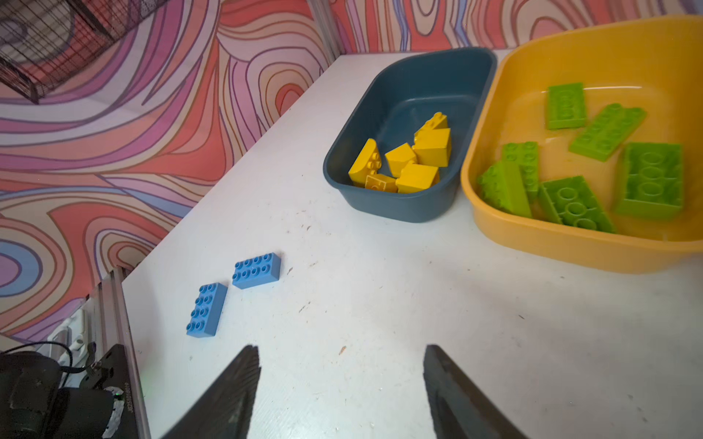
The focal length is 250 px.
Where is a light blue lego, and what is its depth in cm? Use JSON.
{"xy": [255, 271], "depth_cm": 33.0}
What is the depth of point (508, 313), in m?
0.213
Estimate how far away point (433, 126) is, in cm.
32.4
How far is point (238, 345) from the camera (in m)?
0.304
